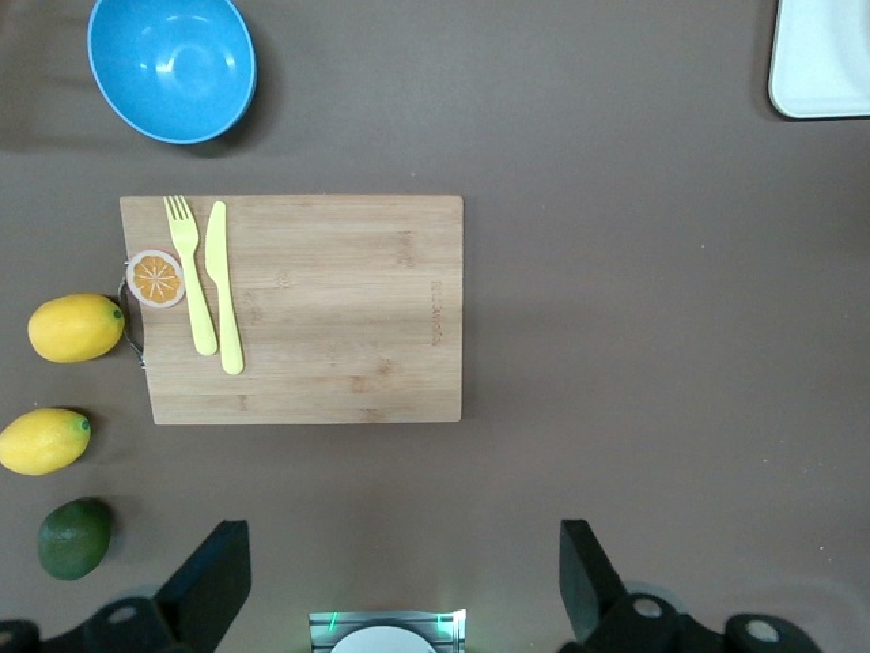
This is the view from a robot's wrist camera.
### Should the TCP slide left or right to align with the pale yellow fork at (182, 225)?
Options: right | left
left

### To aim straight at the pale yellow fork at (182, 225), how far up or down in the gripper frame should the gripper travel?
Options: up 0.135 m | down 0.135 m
up 0.135 m

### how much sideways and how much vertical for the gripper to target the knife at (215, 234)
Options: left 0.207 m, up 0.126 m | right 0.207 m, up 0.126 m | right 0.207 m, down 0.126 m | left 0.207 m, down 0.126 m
left 0.207 m, up 0.126 m

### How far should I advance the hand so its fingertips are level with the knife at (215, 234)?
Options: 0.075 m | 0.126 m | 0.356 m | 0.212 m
0.356 m

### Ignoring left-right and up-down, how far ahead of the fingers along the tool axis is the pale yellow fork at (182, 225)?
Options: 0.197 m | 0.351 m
0.351 m

